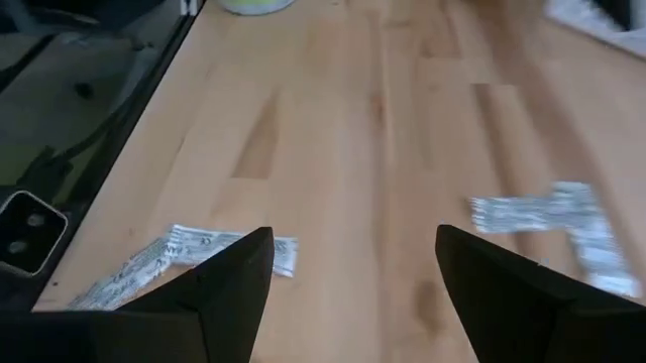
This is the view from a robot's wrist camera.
point column 71, row 40 distance to camera: 1.149 meters.
point column 139, row 161 distance from lens: 0.275 meters.
estimated depth of point column 94, row 216: 0.245 meters.
estimated 3D distance, point column 317, row 118 to point column 139, row 161: 0.157 meters.
point column 178, row 273 observed depth: 0.219 meters.
sensor-to-point column 317, row 118 distance: 0.303 meters.
